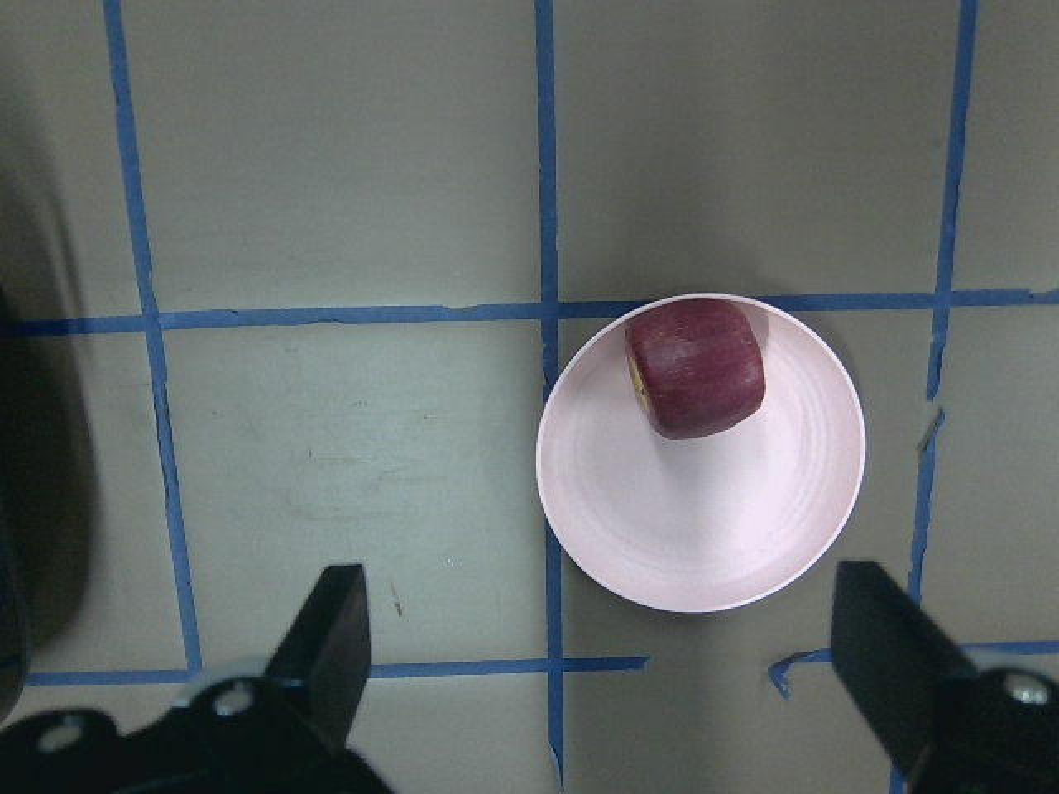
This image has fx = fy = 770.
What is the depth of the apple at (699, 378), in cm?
41.3
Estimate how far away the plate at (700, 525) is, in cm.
46.2
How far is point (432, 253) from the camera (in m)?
0.460
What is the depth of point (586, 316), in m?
0.471
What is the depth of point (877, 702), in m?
0.125
